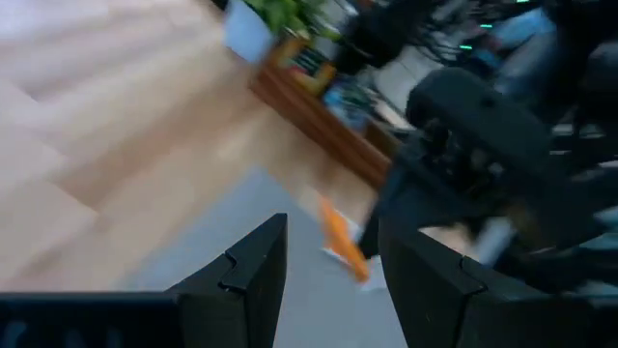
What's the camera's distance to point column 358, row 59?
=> Maybe 46.8 cm.
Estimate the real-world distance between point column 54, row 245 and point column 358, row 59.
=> Estimated: 42.0 cm.
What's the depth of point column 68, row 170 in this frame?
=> Looks like 22.5 cm.
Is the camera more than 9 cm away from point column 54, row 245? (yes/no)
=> Yes
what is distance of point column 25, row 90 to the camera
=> 23.9 cm or so.
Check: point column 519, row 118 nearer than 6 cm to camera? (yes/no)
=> No
